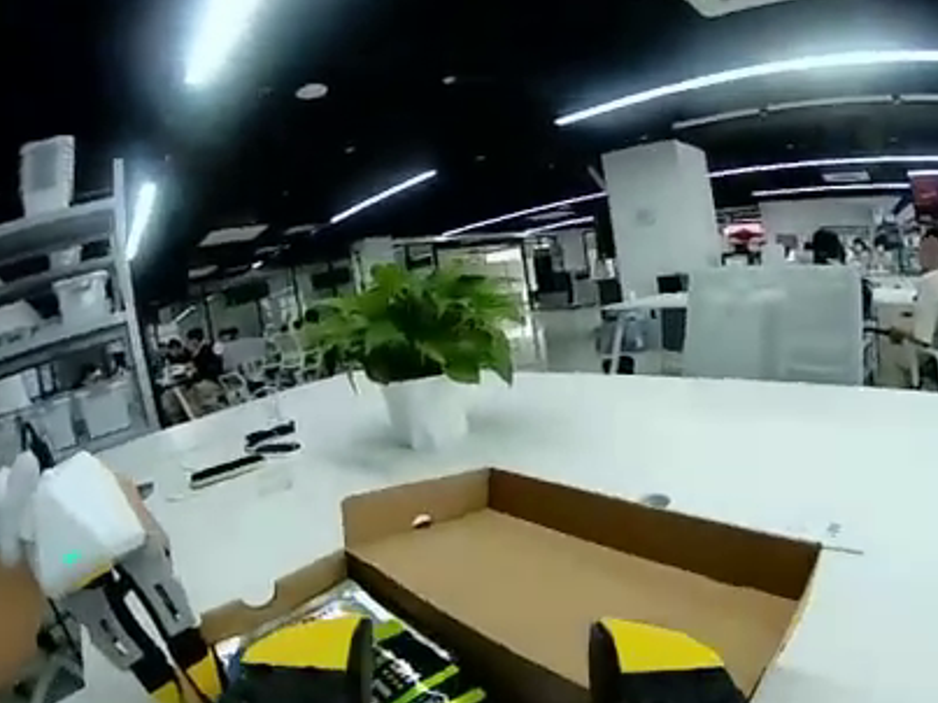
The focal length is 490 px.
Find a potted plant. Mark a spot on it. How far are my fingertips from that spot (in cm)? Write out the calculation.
Where the fingertips would meet: pixel (506, 605), depth ≈ 12.8 cm
Potted plant: pixel (422, 336), depth ≈ 78.5 cm
Forward = object depth - fingertip depth = 78.5 - 12.8 = 65.7 cm
Right of the fingertips ≈ -8.1 cm
Down from the fingertips ≈ -16.8 cm
Straight-line distance = √(forward² + right² + down²) = √(65.7² + (-8.1)² + (-16.8)²) = 68.3 cm
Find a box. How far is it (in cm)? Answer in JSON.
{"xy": [501, 564], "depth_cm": 33.3}
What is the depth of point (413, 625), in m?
0.292
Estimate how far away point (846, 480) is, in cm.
45.4
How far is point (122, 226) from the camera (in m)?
1.713
